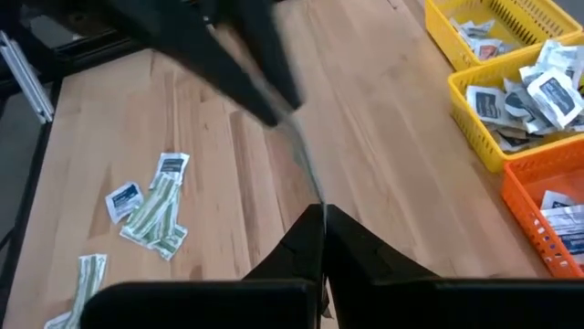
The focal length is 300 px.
Q1. Please give distance of the spot at (402, 86) from the spot at (349, 227). (Unit: m) Reply in plain English.
A1. ~0.361 m

Q2. From where this photo was taken, how far away is the spot at (294, 58)? (Unit: m) Reply in plain English.
A2. That's 0.465 m.

Q3. For the spot at (349, 227) and the spot at (66, 261), whose distance to the camera is larger? Reply in plain English.
A3. The spot at (66, 261) sits farther back.

Q4. Measure how much further back the spot at (402, 86) is relative to the spot at (270, 241). (Unit: m) Reply in plain English.
A4. The gap is 0.061 m.

Q5. what's the real distance the spot at (270, 241) to the spot at (294, 58)
(Unit: m) Reply in plain English.
A5. About 0.286 m.

Q6. Which is nearer to us in this shot, the spot at (329, 62) or the spot at (215, 229)? Reply in plain English.
A6. The spot at (215, 229) is nearer the lens.

